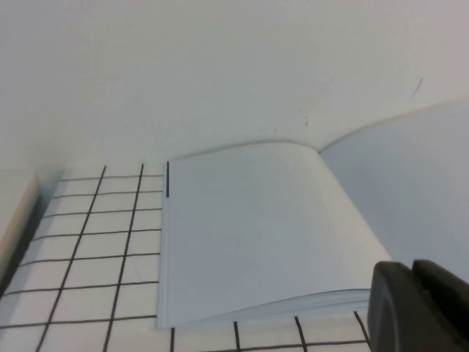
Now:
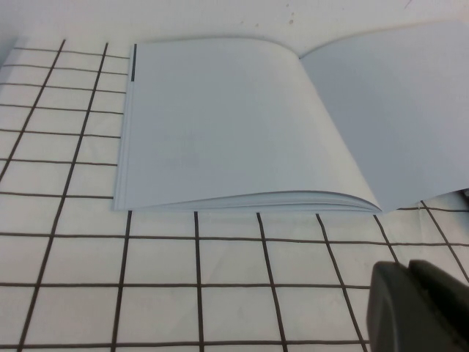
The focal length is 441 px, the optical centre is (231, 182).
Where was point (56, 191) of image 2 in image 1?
[104, 315]
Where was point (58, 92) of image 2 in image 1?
[102, 217]
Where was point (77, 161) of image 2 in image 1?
[122, 283]
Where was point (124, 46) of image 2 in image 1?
[158, 165]
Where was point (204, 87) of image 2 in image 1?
[232, 195]
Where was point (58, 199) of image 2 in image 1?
[107, 323]
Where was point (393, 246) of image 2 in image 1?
hidden
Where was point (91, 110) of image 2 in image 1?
[132, 230]
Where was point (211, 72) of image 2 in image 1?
[237, 180]
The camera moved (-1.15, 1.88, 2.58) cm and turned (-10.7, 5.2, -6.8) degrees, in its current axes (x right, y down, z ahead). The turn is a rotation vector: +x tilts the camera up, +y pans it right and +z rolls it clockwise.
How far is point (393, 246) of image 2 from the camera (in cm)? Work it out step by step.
Same point in image 1: hidden, so can't triangulate
Depth ~ 33.4 cm
